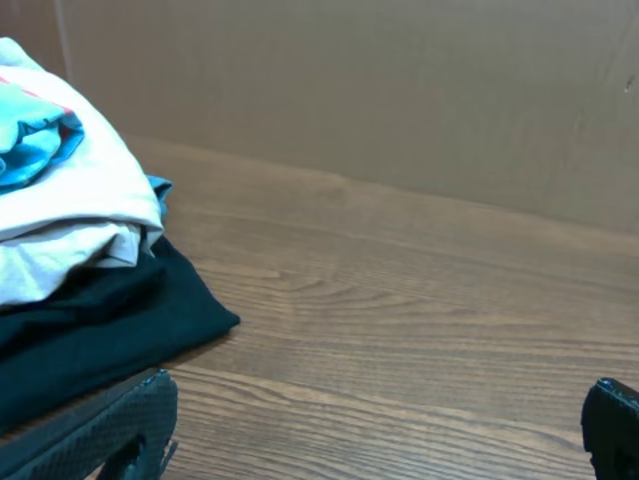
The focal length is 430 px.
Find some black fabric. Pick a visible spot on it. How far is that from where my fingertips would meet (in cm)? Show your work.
Where the fingertips would meet: pixel (379, 394), depth ≈ 9.5 cm
Black fabric: pixel (120, 320), depth ≈ 27.4 cm
Forward = object depth - fingertip depth = 27.4 - 9.5 = 17.9 cm
Right of the fingertips ≈ -16.7 cm
Down from the fingertips ≈ 1.7 cm
Distance = √(forward² + right² + down²) = √(17.9² + (-16.7)² + 1.7²) = 24.5 cm
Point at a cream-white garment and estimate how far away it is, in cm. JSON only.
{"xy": [79, 220], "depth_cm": 24.9}
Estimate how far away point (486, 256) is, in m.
0.497
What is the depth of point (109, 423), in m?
0.073
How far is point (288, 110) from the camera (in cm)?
57.9
